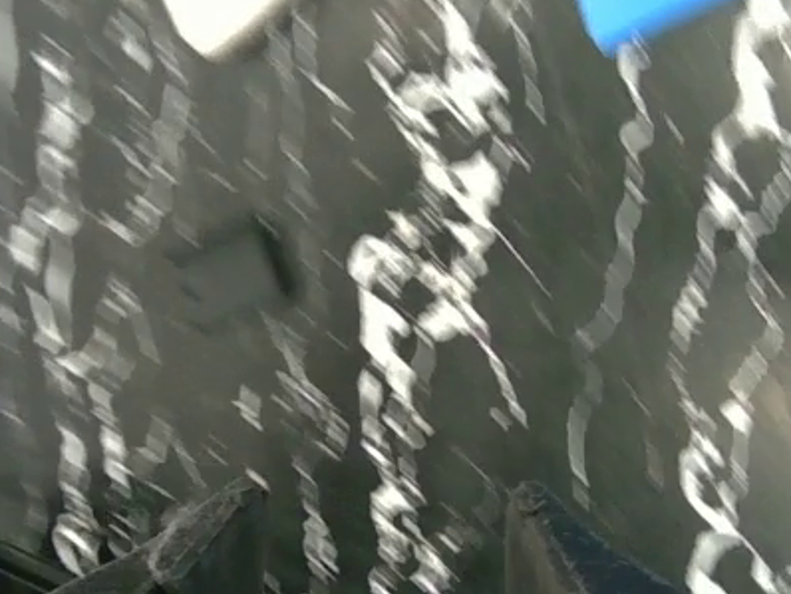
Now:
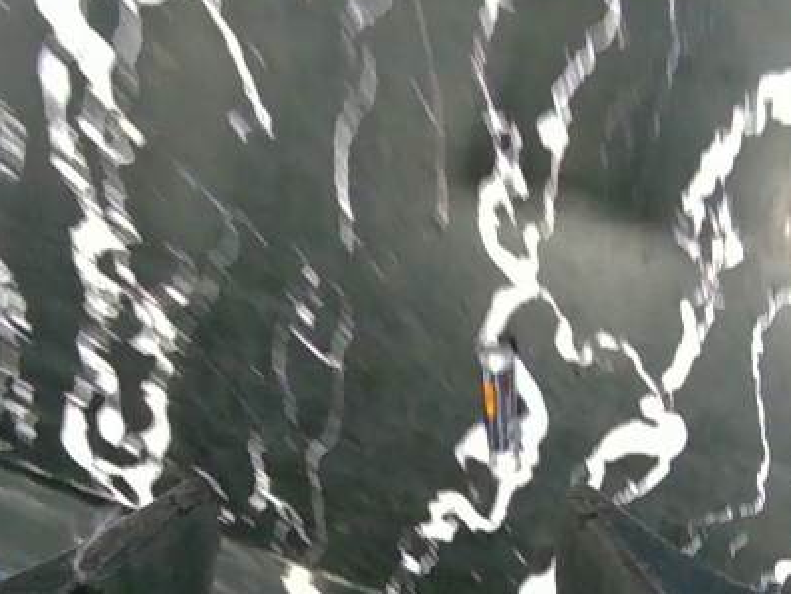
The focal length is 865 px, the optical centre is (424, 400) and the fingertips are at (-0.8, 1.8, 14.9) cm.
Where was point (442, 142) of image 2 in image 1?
[652, 426]
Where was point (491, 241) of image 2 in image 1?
[695, 498]
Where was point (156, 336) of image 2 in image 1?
[431, 575]
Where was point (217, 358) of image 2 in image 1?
[479, 593]
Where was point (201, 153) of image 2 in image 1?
[472, 439]
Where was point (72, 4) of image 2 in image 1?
[386, 342]
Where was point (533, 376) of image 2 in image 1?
out of view
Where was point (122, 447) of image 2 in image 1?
out of view
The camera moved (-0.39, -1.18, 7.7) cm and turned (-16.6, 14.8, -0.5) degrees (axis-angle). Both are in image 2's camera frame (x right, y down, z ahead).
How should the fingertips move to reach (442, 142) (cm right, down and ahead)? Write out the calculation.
Same point in image 1: (652, 426)
Lens distortion: small, but there's too little parallax to triangulate reliably
Depth ≈ 22.8 cm
Right of the camera = (x - centre x) · depth / focal length = (442 - 424) · 22.8 / 865 = 0.5 cm
Down from the camera = (y - centre y) · depth / focal length = (142 - 400) · 22.8 / 865 = -6.8 cm
Offset = (right, down, depth) - fingertips = (0.5, -6.8, 22.8) - (-0.8, 1.8, 14.9) = (1.3, -8.6, 7.9) cm
Would closing now pinch that exact spot? no
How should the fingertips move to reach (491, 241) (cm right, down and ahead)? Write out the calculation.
Same point in image 1: (695, 498)
Lens distortion: small
With the camera's turn undone = (695, 498) rotated by (16.6, -14.8, 0.5) degrees = (463, 247)
Parallax in x = 463 - 491 = -28 px
Pixels from centre = 463 - 424 = 39 px
Depth = (focal length · move right - pixels from centre · move ahead) / parallax = (865 · (-0.39) - 39 · 7.7) / (-28) = (-337.35 - 300.3) / (-28) = -637.65 / (-28) = 22.8 cm
Right of the camera = (x - centre x) · depth / focal length = (491 - 424) · 22.8 / 865 = 1.8 cm
Down from the camera = (y - centre y) · depth / focal length = (241 - 400) · 22.8 / 865 = -4.2 cm
Offset = (right, down, depth) - fingertips = (1.8, -4.2, 22.8) - (-0.8, 1.8, 14.9) = (2.6, -6.0, 7.9) cm
Would closing now pinch that exact spot? no
